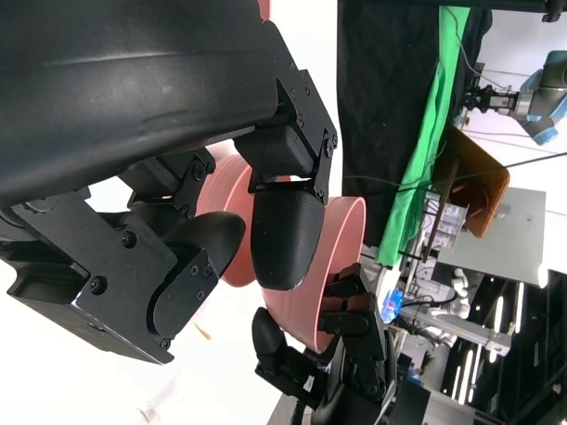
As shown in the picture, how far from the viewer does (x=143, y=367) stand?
0.33 meters

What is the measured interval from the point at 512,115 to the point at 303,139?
130.1 centimetres

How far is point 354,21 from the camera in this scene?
0.77 m

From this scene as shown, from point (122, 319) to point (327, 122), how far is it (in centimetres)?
9.3

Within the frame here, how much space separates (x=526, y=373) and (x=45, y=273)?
5.88 meters

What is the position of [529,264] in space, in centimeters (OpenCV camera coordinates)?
(90.1, 18.9, 133.4)

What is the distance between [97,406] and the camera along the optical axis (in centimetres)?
28.5

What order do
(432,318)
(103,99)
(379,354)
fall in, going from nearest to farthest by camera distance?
1. (103,99)
2. (379,354)
3. (432,318)

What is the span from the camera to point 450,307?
258.6cm

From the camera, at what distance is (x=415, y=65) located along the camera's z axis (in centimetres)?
77.8

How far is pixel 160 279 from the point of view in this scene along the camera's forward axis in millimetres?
94

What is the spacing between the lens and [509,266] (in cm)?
134.4

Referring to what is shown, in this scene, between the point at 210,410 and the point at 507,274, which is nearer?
the point at 210,410

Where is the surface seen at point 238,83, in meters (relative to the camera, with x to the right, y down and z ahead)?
(-0.010, -0.030, 0.085)

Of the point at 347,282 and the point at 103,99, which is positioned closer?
the point at 103,99

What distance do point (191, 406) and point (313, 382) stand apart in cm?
21.7

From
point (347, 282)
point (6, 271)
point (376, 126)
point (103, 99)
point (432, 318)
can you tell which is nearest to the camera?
point (103, 99)

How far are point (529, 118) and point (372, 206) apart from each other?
0.60m

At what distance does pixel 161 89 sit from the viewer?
6.7 cm

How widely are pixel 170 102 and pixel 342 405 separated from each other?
9.71 inches

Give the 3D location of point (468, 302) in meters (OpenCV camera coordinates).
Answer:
(1.275, 0.619, 2.524)

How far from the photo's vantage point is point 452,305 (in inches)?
101.25

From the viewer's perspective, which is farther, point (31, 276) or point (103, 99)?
point (31, 276)
